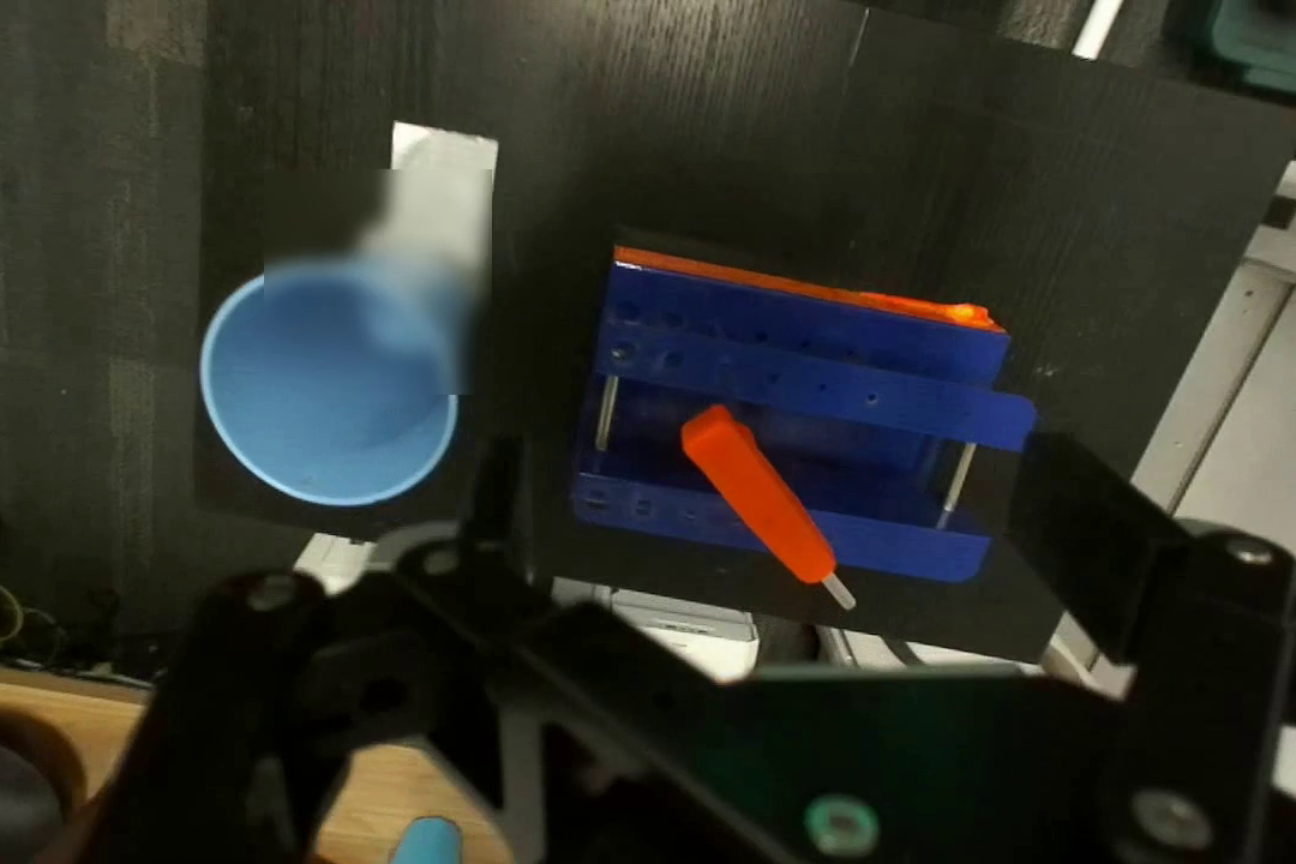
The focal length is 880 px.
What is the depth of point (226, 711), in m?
0.089
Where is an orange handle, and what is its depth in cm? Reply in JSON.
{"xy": [721, 451], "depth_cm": 28.2}
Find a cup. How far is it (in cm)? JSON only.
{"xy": [333, 343], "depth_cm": 39.7}
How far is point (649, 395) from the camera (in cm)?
40.3
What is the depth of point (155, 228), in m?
1.344
